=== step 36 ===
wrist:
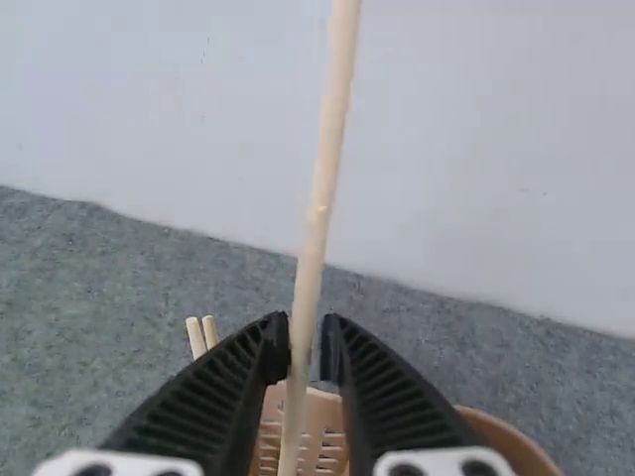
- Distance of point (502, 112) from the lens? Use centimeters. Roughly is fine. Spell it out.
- Thirty-one centimetres
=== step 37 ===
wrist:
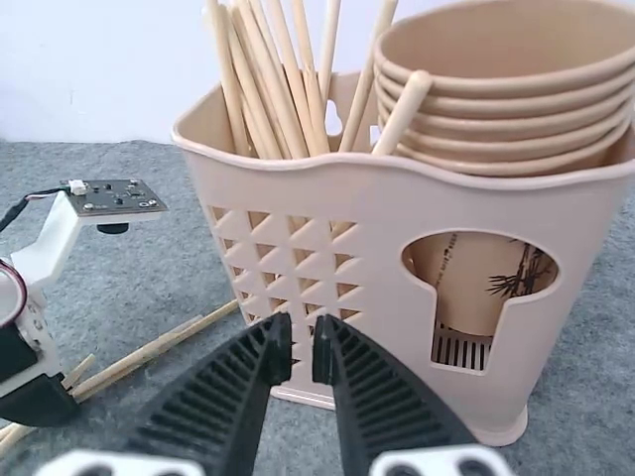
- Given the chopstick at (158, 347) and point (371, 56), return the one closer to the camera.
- Point (371, 56)
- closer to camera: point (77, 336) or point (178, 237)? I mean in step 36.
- Point (77, 336)
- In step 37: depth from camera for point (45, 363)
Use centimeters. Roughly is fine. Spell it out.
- Twenty-one centimetres
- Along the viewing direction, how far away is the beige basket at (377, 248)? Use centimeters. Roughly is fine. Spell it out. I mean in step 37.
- Sixteen centimetres
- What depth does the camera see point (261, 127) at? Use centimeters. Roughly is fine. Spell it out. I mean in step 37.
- Nineteen centimetres
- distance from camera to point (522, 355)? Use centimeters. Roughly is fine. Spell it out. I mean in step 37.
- Eighteen centimetres
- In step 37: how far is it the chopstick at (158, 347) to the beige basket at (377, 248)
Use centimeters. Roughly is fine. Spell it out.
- Nineteen centimetres
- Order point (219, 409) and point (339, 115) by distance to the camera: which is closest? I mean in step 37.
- Point (219, 409)
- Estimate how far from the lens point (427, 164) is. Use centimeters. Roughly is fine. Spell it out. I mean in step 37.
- Thirteen centimetres
